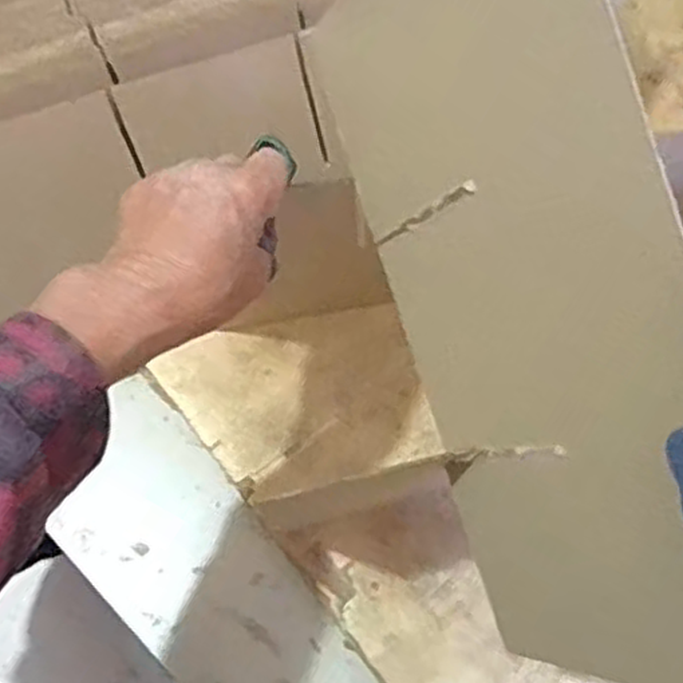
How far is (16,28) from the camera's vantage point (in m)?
0.452

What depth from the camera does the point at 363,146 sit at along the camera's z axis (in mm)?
517

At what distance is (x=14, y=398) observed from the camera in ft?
1.010

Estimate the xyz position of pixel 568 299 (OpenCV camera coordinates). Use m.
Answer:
(0.145, -0.027, 0.511)

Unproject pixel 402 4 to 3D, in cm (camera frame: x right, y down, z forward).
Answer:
(3.7, -19.9, 48.6)

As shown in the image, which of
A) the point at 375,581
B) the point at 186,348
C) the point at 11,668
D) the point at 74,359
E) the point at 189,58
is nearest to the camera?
the point at 74,359

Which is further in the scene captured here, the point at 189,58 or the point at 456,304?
the point at 456,304

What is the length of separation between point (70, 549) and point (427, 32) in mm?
398

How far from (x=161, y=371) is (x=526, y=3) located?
13.21 inches

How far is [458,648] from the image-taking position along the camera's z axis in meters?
0.503

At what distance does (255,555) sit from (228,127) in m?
0.274

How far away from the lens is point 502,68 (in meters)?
0.504

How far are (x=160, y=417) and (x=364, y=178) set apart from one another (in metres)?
0.214

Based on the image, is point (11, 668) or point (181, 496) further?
point (11, 668)

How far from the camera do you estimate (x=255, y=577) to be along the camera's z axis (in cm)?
54.0

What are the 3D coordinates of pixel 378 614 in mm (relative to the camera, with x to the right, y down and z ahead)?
(24, 173, 511)

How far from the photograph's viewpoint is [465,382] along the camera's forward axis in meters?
0.533

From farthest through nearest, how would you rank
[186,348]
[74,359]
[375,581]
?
[186,348]
[375,581]
[74,359]

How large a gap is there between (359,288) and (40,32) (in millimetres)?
238

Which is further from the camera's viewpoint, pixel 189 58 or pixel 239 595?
pixel 239 595

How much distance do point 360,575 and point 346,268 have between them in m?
0.203

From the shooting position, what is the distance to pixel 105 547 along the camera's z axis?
54.4cm

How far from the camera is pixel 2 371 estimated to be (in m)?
0.310
